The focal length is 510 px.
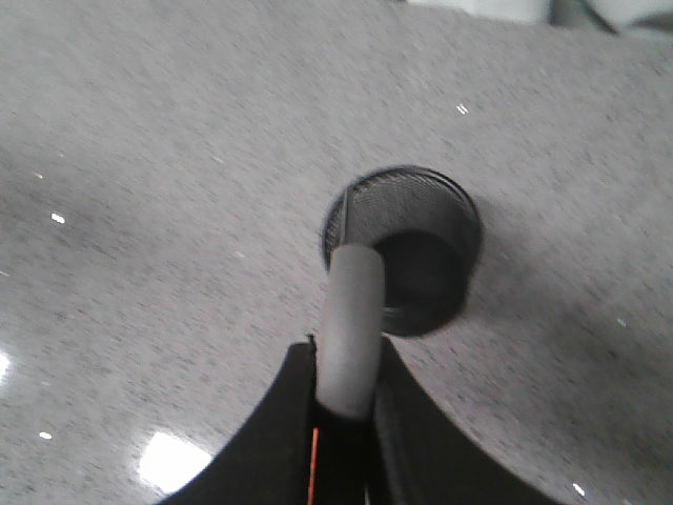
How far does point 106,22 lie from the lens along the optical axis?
0.54 metres

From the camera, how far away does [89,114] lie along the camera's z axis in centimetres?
49.5

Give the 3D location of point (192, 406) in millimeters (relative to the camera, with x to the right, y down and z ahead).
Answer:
(-106, 118, 371)

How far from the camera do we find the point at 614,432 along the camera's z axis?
31.5 cm

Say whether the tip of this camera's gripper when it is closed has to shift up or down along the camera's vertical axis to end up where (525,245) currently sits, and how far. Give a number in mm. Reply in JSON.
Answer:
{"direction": "up", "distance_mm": 29}

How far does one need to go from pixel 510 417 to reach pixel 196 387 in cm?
21.8

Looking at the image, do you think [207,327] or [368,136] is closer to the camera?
[207,327]

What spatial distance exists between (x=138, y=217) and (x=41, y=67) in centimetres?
22.8

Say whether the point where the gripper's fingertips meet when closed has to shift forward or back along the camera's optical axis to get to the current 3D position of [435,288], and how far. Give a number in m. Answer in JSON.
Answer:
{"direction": "forward", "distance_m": 0.238}

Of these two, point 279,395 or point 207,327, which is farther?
point 207,327

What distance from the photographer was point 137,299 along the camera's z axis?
411mm

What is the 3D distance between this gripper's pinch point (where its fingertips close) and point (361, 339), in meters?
0.03

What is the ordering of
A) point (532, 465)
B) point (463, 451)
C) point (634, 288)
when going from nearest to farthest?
1. point (463, 451)
2. point (532, 465)
3. point (634, 288)

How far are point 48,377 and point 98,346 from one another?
0.04 m

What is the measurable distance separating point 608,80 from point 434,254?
0.20 metres

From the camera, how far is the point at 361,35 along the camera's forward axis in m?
0.47

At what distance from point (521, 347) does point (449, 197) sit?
117 mm

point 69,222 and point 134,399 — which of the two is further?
point 69,222

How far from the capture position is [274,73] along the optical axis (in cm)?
47.0

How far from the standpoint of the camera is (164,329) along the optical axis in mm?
397

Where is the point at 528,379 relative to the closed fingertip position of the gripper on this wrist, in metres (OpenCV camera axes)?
(0.121, 0.057, 0.218)

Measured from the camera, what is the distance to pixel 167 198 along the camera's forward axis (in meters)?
0.44

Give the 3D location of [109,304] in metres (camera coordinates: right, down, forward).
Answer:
(-0.184, 0.050, 0.414)

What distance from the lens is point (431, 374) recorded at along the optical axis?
348 mm

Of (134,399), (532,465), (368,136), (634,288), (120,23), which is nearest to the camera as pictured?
(532,465)

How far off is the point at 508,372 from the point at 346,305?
0.912 feet

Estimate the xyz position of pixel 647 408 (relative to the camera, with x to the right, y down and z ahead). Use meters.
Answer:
(0.187, 0.101, 0.316)
